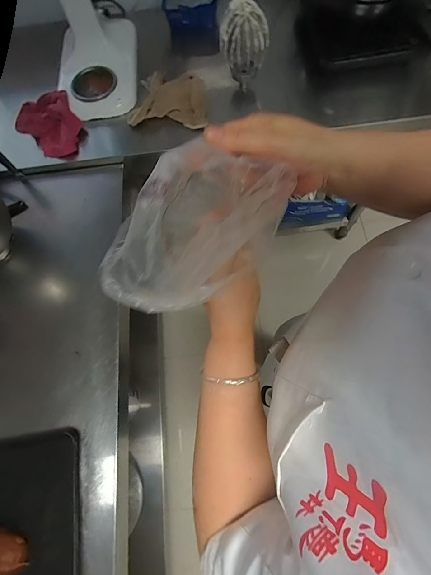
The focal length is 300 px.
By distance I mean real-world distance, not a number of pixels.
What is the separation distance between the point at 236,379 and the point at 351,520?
0.149 metres

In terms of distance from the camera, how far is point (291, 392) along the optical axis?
0.240 m

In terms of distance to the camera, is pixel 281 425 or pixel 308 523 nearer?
pixel 308 523

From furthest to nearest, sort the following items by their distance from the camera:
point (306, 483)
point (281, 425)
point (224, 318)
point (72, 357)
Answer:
point (72, 357) > point (224, 318) > point (281, 425) > point (306, 483)

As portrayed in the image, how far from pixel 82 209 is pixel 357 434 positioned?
862mm

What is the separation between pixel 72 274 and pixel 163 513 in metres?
0.937

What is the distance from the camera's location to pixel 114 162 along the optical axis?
836 millimetres

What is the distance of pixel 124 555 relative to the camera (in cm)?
56.4

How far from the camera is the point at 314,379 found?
0.232m

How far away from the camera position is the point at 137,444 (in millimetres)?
1150

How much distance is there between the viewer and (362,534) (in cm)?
15.6

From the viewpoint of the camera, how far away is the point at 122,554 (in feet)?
1.833

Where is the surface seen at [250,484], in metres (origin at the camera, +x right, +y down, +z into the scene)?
(0.032, 0.185, 0.283)

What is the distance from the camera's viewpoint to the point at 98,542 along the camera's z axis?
535mm

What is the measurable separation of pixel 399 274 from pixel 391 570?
0.180 metres

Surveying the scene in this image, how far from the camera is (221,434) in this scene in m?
0.293

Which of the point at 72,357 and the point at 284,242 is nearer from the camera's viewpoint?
the point at 72,357

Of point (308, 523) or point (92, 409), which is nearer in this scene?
point (308, 523)

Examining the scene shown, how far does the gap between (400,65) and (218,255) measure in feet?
3.230

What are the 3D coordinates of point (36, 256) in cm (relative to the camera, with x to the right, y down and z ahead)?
(-48.9, -8.5, 82.7)

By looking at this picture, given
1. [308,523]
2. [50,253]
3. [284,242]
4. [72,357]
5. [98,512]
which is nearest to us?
[308,523]

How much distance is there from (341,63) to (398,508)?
1021 millimetres

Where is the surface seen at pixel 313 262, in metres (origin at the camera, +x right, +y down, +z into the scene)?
(0.530, -0.135, 1.630)
